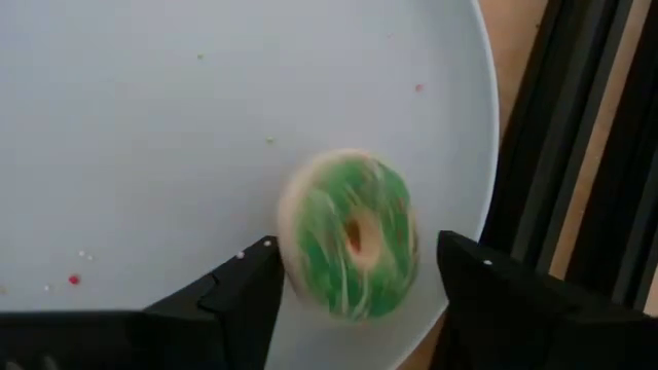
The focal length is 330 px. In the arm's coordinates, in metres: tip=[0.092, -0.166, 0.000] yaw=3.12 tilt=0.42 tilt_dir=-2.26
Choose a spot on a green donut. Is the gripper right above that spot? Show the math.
Green donut: pixel (350, 235)
Spot straight below the gripper: (363, 245)
Gap right in the picture ≈ -0.010 m
Gap up in the picture ≈ 0.006 m
Picture right, in the arm's axes = (cos(yaw), sin(yaw)) = (cos(3.12), sin(3.12)) = (-1.000, 0.022)
Picture up, in the arm's axes = (-sin(yaw), cos(yaw)) = (-0.022, -1.000)
Move = gap right * picture right + gap up * picture up = -0.010 * (-1.000, 0.022) + 0.006 * (-0.022, -1.000) = (0.010, -0.006) m
Target = tip + move = (0.092, -0.166) + (0.010, -0.006) = (0.102, -0.172) m
Length of the move = sqrt(0.010^2 + (-0.006)^2) = 0.012 m
Lined up (within 0.02 m)? 0.012 < 0.02, so yes
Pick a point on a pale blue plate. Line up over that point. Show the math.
Pale blue plate: pixel (155, 123)
Spot straight below the gripper: (363, 245)
Gap right in the picture ≈ -0.062 m
Gap up in the picture ≈ 0.036 m
Picture right, in the arm's axes = (cos(yaw), sin(yaw)) = (cos(3.12), sin(3.12)) = (-1.000, 0.022)
Picture up, in the arm's axes = (-sin(yaw), cos(yaw)) = (-0.022, -1.000)
Move = gap right * picture right + gap up * picture up = -0.062 * (-1.000, 0.022) + 0.036 * (-0.022, -1.000) = (0.061, -0.037) m
Target = tip + move = (0.092, -0.166) + (0.061, -0.037) = (0.153, -0.203) m
Length of the move = sqrt(0.061^2 + (-0.037)^2) = 0.071 m
Lined up before the move (within 0.02 m)? 0.071 >= 0.02, so no
